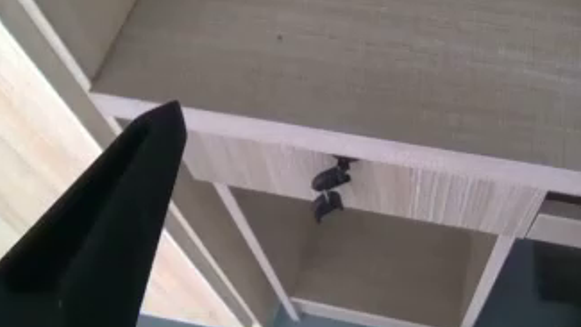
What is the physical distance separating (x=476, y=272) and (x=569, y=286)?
14.67 inches

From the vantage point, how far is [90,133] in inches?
16.88

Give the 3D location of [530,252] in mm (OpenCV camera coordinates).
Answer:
(423, 158, 998)

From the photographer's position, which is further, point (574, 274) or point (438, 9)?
point (574, 274)

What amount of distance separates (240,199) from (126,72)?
0.24 m

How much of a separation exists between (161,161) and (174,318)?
0.88 metres

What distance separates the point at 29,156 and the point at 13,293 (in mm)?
435

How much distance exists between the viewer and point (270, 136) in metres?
0.39

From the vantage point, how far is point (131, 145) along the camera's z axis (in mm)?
111

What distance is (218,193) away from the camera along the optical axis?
64.8cm

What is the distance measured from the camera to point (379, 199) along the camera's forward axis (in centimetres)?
45.5

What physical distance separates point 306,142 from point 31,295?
0.993 feet

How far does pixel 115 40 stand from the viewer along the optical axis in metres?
0.42

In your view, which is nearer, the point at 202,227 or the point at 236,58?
the point at 236,58

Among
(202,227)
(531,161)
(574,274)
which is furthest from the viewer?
(574,274)

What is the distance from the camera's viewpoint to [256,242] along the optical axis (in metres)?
0.69

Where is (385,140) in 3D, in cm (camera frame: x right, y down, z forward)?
(5.9, -1.4, 35.6)

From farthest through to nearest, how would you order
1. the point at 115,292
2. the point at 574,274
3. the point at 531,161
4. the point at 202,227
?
the point at 574,274 > the point at 202,227 > the point at 531,161 > the point at 115,292

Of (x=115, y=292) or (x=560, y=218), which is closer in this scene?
(x=115, y=292)

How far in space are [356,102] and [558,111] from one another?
12.7 cm

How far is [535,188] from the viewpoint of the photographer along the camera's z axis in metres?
0.38

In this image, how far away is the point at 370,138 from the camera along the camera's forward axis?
35.8cm

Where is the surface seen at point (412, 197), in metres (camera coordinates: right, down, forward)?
(0.093, 0.026, 0.441)
